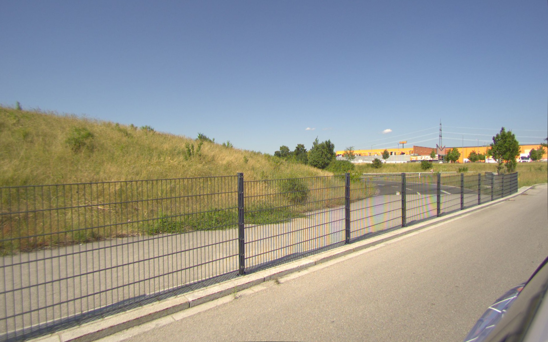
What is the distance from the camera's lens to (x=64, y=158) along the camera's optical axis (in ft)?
40.4

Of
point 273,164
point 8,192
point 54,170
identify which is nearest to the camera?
point 8,192

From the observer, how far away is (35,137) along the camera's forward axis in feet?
44.7

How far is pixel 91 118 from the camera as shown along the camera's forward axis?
76.7 ft

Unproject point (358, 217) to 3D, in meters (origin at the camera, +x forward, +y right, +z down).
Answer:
(9.62, 2.98, 1.63)

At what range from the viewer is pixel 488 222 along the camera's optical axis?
8.01m

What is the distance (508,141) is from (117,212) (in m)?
37.6

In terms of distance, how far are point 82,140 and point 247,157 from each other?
10501 millimetres

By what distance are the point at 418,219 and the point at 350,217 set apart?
7.36 ft

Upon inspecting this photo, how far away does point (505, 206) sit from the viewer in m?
11.8

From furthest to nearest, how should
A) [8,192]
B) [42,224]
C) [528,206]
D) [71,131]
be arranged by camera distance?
[71,131] → [528,206] → [8,192] → [42,224]

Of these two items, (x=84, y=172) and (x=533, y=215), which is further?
(x=84, y=172)

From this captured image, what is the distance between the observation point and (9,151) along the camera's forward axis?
12138 millimetres

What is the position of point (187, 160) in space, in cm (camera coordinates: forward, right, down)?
(1697, -494, -45)

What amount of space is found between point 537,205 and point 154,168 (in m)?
17.1

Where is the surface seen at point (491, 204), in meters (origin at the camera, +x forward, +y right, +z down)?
(12.29, 9.61, 1.52)

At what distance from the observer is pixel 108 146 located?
15.1m

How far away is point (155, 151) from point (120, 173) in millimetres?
4225

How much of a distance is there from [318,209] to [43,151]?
41.0 feet

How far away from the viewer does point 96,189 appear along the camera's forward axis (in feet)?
33.3

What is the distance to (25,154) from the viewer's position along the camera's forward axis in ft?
40.4

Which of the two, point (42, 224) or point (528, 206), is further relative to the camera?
point (528, 206)
